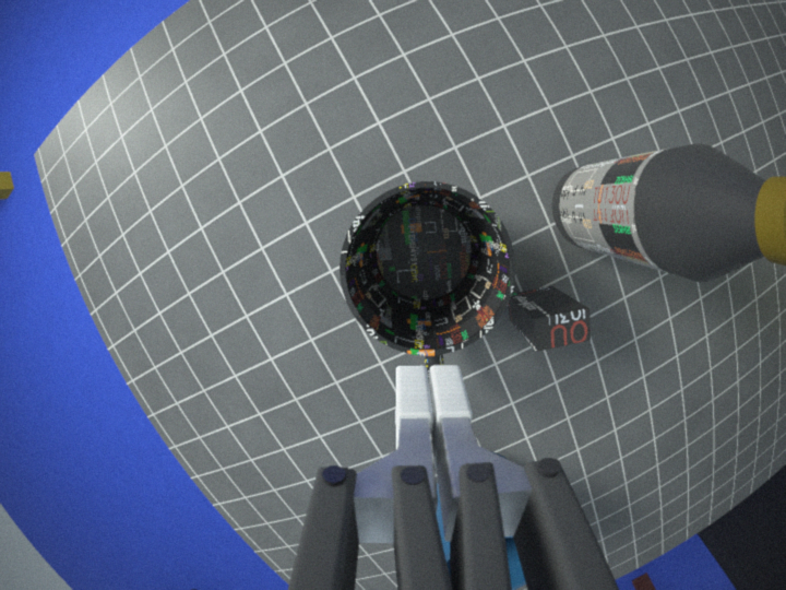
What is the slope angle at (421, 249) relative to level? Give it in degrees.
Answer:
0
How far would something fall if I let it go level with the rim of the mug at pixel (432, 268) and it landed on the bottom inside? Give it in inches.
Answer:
3.1
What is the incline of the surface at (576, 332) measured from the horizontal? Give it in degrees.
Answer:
0
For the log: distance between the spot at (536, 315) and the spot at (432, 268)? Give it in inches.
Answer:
3.2
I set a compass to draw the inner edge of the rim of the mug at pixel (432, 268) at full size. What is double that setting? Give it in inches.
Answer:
3.1
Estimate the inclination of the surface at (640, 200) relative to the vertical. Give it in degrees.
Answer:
0
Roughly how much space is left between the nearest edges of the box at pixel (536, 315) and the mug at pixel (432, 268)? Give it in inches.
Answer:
0.9
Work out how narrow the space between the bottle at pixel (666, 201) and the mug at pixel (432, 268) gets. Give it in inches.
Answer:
2.1
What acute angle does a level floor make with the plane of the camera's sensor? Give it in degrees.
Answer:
13
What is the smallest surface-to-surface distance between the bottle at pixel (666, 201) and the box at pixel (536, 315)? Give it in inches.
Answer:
1.3
